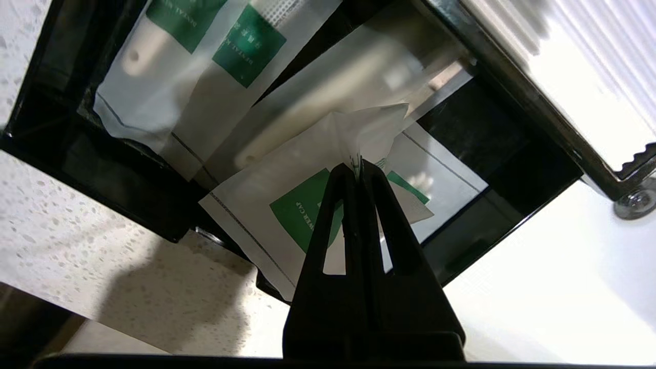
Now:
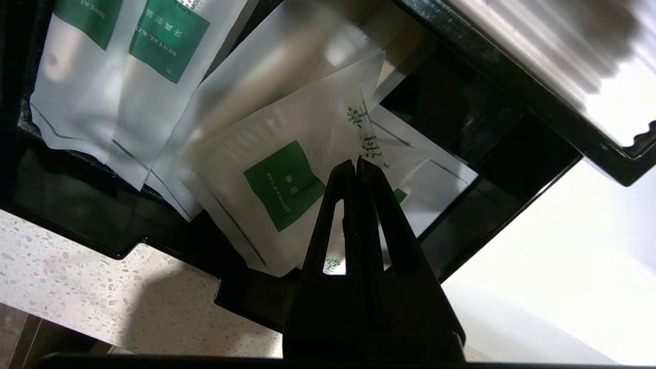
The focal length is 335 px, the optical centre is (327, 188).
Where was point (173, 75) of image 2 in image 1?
[245, 81]
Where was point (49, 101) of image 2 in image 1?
[119, 92]
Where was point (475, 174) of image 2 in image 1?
[486, 184]
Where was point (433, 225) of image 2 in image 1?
[441, 228]
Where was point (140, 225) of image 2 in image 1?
[190, 214]
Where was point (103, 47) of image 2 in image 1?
[190, 51]
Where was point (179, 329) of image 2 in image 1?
[191, 318]
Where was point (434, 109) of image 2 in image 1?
[459, 129]
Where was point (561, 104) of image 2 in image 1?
[575, 135]
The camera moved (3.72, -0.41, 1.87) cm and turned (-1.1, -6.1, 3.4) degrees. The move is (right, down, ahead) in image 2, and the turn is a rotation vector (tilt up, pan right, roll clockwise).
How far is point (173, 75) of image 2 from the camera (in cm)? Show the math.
Match in image 1: (245, 81)
Lens distortion: small
Corrected for the turn = (245, 81) rotated by (1.1, 6.1, -3.4) degrees = (275, 80)
Shift in x = 275 - 173 = 102 px
Pixels from centre = 275 - 327 = -52 px
Depth = (focal length · move right - pixels from centre · move ahead) / shift = (335 · 3.72 - (-52) · 1.87) / 102 = (1246.2 - (-97.24)) / 102 = 1343.44 / 102 = 13.2 cm
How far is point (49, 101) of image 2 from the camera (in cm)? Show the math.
Match in image 1: (119, 92)
Lens distortion: small
Corrected for the turn = (119, 92) rotated by (1.1, 6.1, -3.4) degrees = (160, 102)
Shift in x = 160 - 49 = 111 px
Pixels from centre = 160 - 327 = -167 px
Depth = (focal length · move right - pixels from centre · move ahead) / shift = (335 · 3.72 - (-167) · 1.87) / 111 = (1246.2 - (-312.29)) / 111 = 1558.49 / 111 = 14.0 cm
